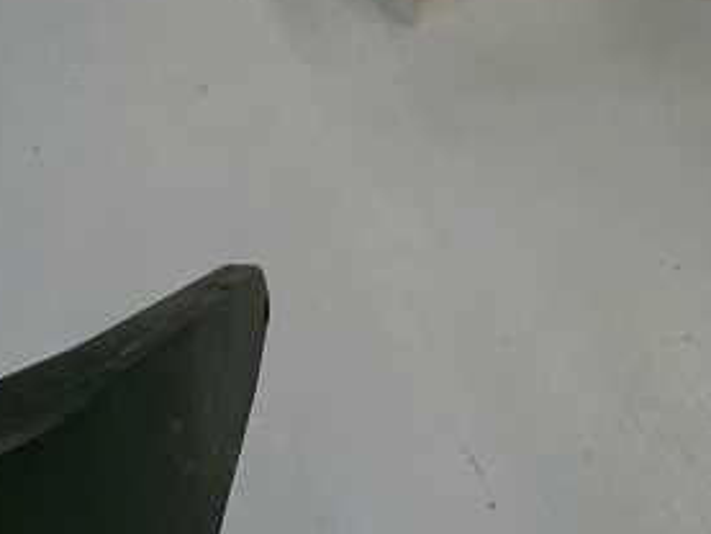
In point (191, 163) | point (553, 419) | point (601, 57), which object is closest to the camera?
point (553, 419)

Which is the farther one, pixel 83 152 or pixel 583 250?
pixel 83 152

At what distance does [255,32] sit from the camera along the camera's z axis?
38.8cm

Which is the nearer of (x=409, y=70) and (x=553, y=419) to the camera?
(x=553, y=419)

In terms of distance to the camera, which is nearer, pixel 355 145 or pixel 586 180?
pixel 586 180

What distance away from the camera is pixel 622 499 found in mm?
317

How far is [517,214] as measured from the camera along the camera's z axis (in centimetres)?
34.8

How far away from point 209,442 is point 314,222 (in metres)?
0.233

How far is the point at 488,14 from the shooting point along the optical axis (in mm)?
368

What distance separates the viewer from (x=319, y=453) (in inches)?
13.56

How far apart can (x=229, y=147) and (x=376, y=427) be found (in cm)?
11.6

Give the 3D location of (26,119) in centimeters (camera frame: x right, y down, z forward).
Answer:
(-12.2, -5.6, 40.1)

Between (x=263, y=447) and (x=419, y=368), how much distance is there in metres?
0.058

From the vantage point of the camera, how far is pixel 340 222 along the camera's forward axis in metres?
0.362

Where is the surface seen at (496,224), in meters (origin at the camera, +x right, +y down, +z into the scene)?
(0.049, -0.015, 0.348)

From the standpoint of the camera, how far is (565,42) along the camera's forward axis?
0.358 m

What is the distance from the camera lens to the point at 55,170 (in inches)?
15.47

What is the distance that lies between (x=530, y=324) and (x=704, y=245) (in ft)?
0.215

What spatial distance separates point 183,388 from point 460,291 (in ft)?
0.750

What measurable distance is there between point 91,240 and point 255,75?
8.3 cm

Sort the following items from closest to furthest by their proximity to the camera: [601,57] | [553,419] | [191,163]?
[553,419] → [601,57] → [191,163]

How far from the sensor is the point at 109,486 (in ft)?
0.345

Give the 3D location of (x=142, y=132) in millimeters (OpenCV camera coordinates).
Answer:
(-78, -50, 389)
